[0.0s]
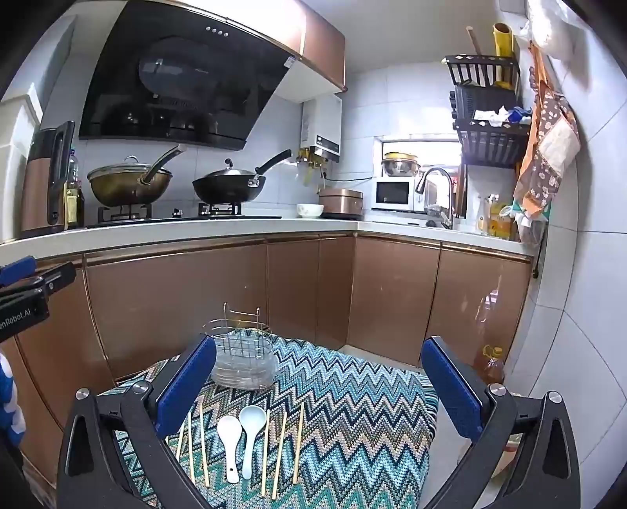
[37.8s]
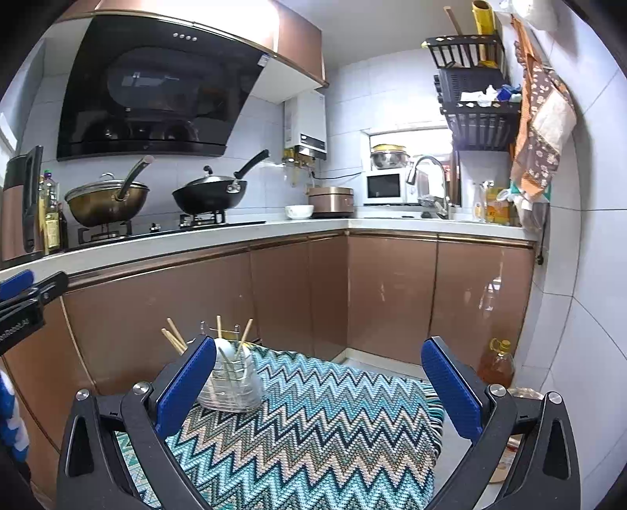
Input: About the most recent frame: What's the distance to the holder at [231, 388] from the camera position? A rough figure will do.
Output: 383 mm
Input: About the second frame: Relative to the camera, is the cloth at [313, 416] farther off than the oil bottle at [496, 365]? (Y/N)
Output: N
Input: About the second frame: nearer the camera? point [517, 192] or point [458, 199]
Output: Point [517, 192]
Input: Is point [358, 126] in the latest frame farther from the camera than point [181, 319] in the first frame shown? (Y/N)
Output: Y
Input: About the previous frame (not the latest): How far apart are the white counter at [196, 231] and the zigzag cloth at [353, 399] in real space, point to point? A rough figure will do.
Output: 548 mm
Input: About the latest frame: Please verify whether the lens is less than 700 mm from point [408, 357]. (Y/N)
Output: N
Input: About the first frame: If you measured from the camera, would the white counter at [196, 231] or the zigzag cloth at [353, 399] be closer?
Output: The zigzag cloth
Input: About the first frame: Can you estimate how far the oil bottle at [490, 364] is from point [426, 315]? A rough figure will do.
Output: 408 mm
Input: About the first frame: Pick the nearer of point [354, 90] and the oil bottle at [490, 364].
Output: The oil bottle at [490, 364]
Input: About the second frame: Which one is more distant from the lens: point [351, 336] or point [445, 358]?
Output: Point [351, 336]
